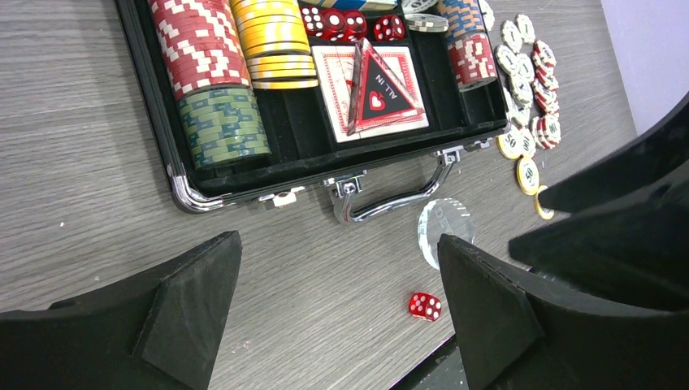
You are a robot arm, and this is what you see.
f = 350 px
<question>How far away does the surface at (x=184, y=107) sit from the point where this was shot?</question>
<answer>16.9 cm.</answer>
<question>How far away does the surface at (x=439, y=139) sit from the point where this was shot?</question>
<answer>27.4 cm.</answer>
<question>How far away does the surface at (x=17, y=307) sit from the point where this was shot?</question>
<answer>15.3 cm.</answer>
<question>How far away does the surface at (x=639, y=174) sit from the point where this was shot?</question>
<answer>20.5 cm.</answer>
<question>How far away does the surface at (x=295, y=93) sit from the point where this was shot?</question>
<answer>22.9 cm.</answer>
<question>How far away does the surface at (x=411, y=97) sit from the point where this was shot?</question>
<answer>26.0 cm.</answer>
